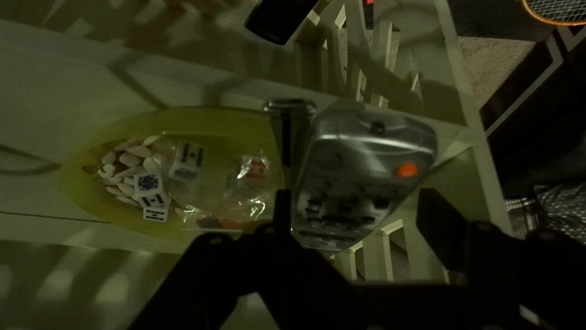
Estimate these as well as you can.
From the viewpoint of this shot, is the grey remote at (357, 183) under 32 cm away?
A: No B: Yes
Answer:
B: Yes
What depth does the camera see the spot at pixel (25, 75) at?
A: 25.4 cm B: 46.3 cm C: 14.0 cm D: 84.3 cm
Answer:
C: 14.0 cm
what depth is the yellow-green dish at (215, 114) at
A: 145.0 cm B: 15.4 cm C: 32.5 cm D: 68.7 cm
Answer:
B: 15.4 cm
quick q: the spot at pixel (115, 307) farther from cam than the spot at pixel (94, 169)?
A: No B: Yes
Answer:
B: Yes
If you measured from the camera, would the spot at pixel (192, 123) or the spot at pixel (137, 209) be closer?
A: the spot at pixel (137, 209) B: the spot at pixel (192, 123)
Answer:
B: the spot at pixel (192, 123)
